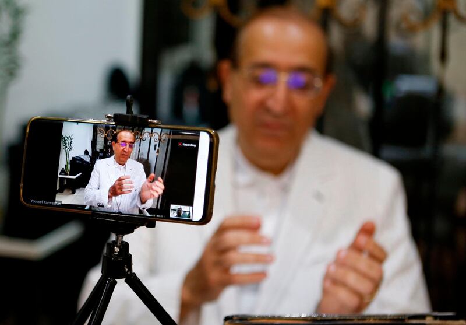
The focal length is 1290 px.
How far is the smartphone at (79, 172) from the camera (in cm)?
103.6
